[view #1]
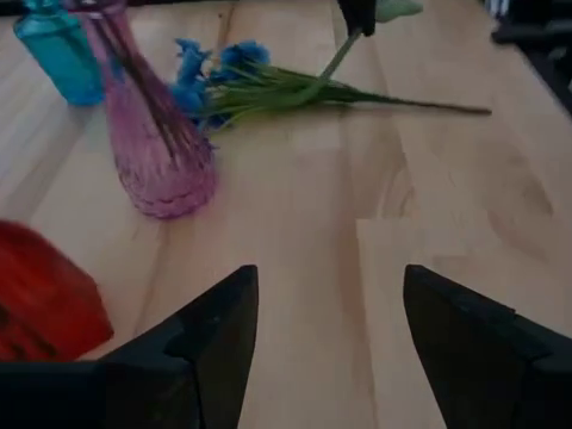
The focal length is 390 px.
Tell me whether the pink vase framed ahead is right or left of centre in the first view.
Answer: left
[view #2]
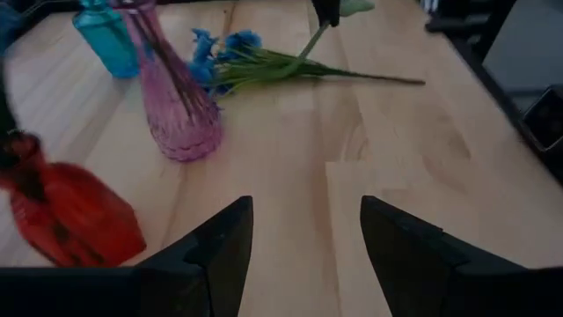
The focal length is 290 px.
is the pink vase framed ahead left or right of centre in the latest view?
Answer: left
